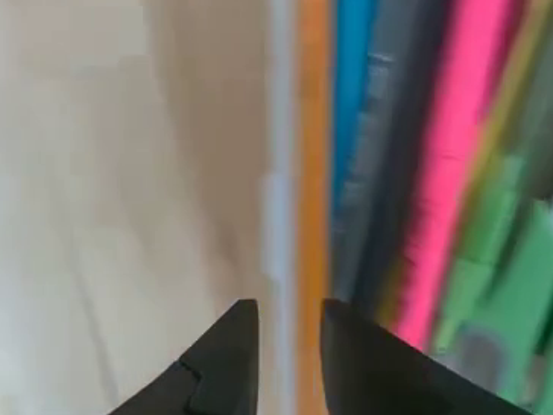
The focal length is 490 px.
Operator: Next: pixel (486, 22) or the orange pencil near (315, 139), which is closer to the camera?
Robot: The nearer one is pixel (486, 22).
Operator: Camera-to-pixel (506, 336) range?
Robot: Around 5.3 inches.
Operator: Say which is nearer to the lens: pixel (357, 394) or pixel (120, 248).
Robot: pixel (357, 394)
Operator: Check whether the distance from the camera to pixel (369, 44) exceeds 6.8 inches.
Robot: no
Operator: I'd like the distance from the camera to pixel (514, 283).
Robot: Looks like 5.2 inches.
Operator: How far is pixel (433, 371) from where the picture was taken?
Robot: About 2.8 inches.
Operator: Estimate the true distance between pixel (514, 283) and the orange pencil near (315, 139).
Robot: It comes to 2.6 inches.
